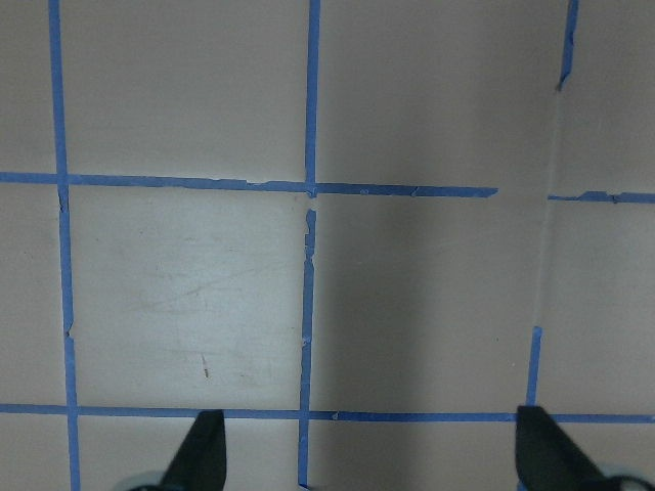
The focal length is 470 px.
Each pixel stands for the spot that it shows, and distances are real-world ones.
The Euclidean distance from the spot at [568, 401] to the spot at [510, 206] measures 223 mm.
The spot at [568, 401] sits 510 mm from the camera.
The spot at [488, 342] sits 497 mm from the camera.
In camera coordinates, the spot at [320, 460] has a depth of 512 mm.
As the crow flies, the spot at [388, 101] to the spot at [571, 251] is 241 mm.
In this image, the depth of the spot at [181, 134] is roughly 456 mm.
